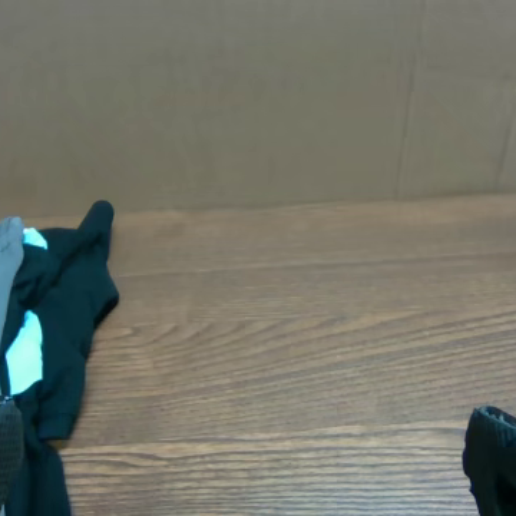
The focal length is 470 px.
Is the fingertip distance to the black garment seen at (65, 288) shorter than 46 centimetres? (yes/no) Yes.
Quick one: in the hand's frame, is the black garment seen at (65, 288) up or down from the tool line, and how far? Down by 13.0 centimetres.
